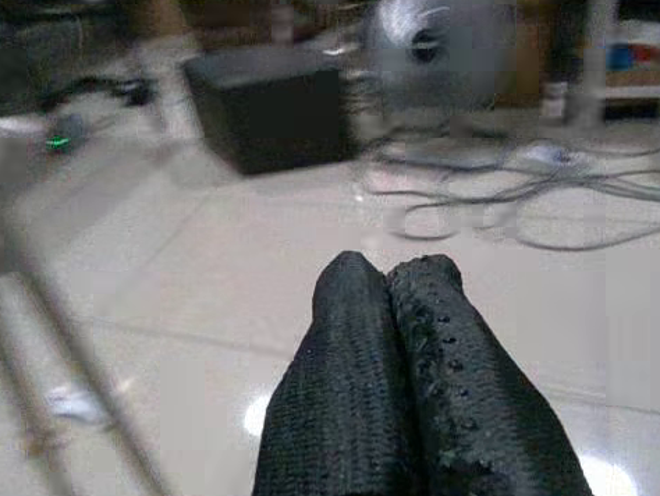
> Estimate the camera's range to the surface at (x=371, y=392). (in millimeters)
61 mm
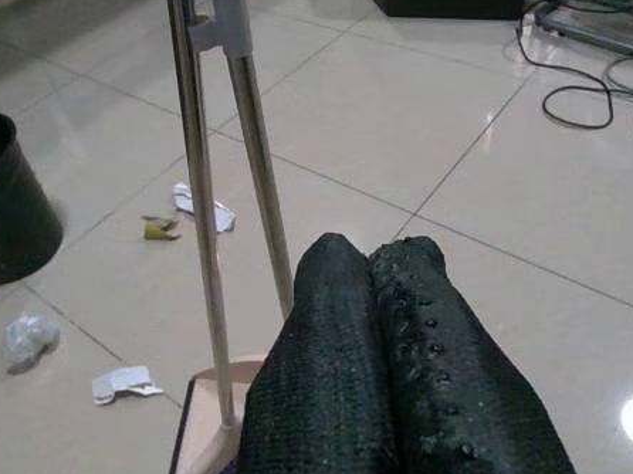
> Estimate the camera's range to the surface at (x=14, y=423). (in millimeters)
867 mm
